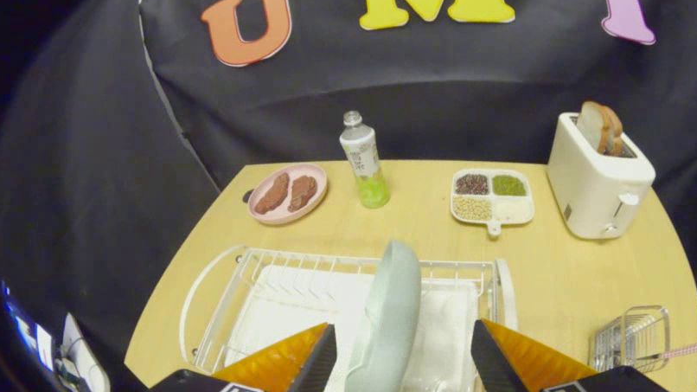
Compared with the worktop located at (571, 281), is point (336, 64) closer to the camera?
nope
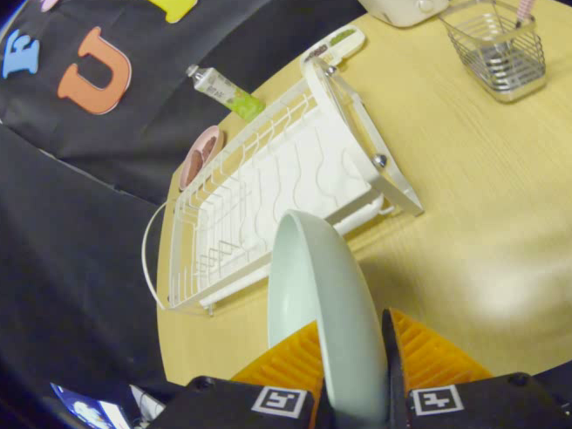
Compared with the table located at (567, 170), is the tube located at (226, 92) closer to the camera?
nope
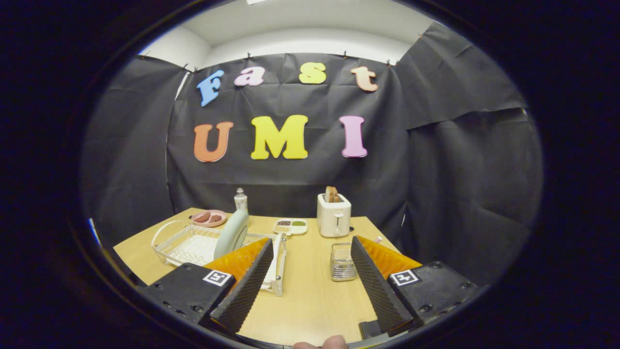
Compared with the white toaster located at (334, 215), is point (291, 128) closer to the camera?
nope
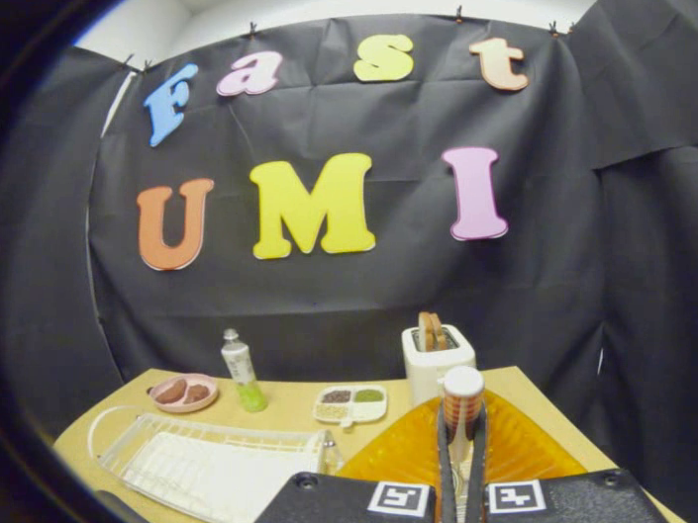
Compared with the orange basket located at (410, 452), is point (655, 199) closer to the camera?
nope
